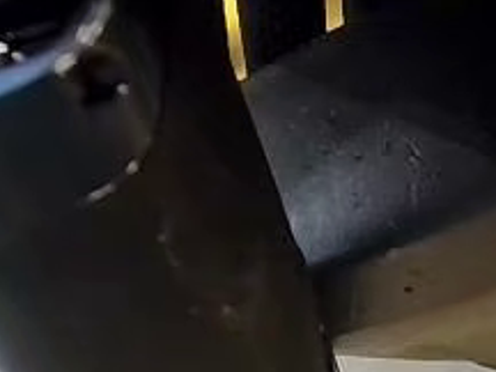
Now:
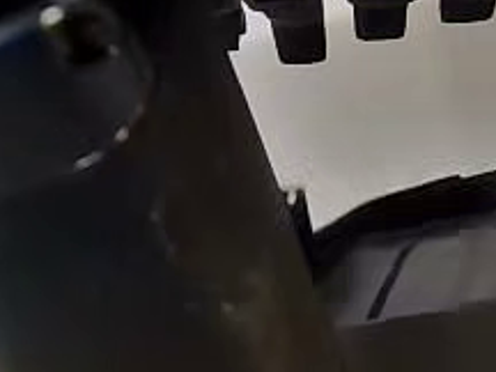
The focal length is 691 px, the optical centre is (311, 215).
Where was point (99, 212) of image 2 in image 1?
on the gripper
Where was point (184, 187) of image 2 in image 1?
on the gripper
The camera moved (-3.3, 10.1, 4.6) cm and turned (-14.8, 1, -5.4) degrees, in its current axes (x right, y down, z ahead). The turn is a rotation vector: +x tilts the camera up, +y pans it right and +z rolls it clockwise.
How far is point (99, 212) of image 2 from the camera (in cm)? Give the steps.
Match in image 1: it moves with the camera, so can't triangulate
Estimated depth ≈ 5.8 cm
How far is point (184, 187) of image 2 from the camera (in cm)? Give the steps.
Match in image 1: it moves with the camera, so can't triangulate
Estimated depth ≈ 6.0 cm
